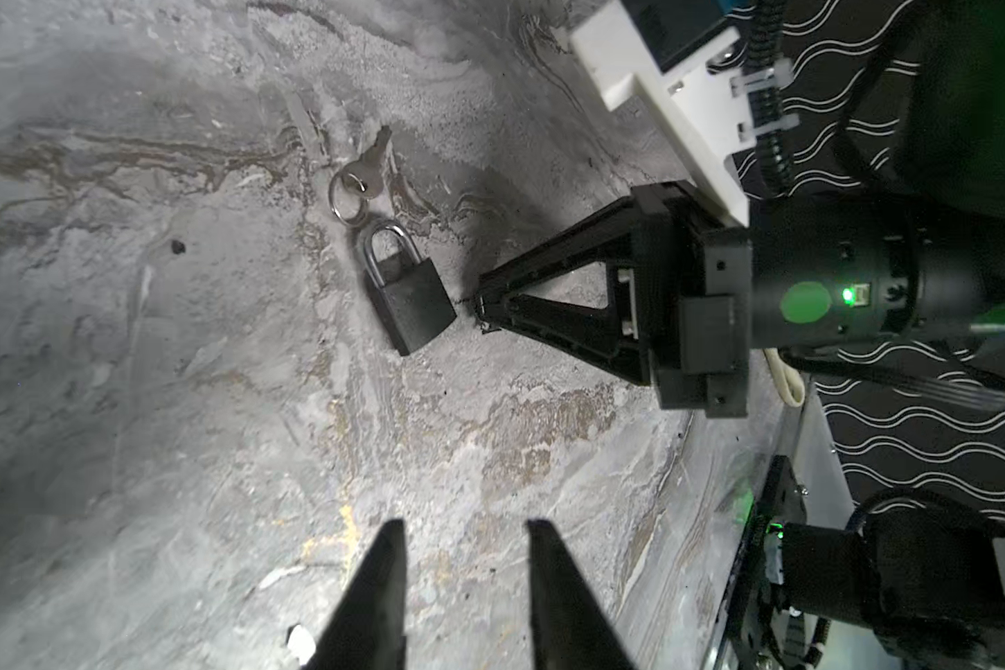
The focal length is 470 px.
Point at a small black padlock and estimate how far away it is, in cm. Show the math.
Position in the image: (411, 301)
Edge pixels: (370, 224), (432, 338)
Size in the image = √((432 − 370)² + (338 − 224)²) = 130 px
Physical size ≈ 5.1 cm
Distance from the camera = focal length × physical size / size in the image = 470 × 5.1 / 130 = 18.4 cm
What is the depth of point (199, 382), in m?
0.14
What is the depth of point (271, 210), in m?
0.17
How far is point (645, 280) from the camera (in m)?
0.18
